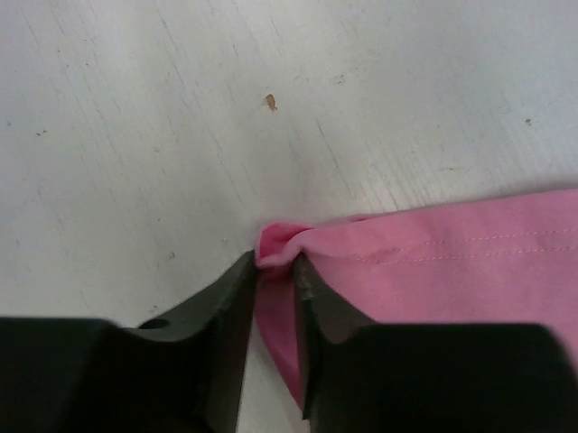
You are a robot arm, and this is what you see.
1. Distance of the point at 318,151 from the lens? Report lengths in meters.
Around 0.147 m.
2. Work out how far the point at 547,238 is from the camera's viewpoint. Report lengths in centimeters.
Around 13.1 cm.
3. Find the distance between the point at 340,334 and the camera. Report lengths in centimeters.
Around 6.7 cm.
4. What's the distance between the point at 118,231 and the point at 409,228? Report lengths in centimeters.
Around 12.7 cm.
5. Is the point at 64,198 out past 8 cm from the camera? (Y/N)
Y.
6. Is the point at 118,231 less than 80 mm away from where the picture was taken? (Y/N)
N.
